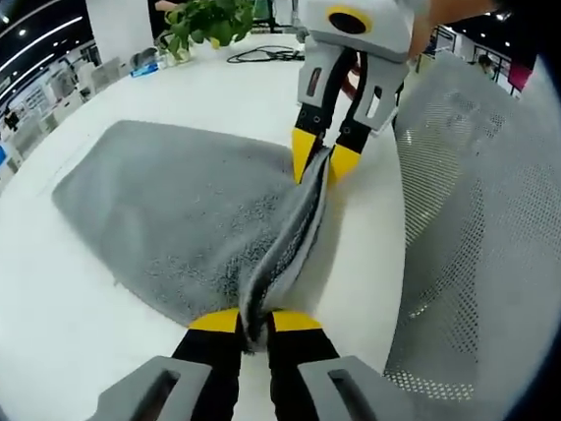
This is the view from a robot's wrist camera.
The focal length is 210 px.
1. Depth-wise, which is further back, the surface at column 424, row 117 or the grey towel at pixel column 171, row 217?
surface at column 424, row 117
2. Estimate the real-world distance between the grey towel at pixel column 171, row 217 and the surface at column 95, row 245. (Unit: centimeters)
8.9
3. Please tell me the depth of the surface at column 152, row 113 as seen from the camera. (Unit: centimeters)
31.6
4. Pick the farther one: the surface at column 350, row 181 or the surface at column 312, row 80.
surface at column 350, row 181
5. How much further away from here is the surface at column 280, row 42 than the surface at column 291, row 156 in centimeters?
60.4
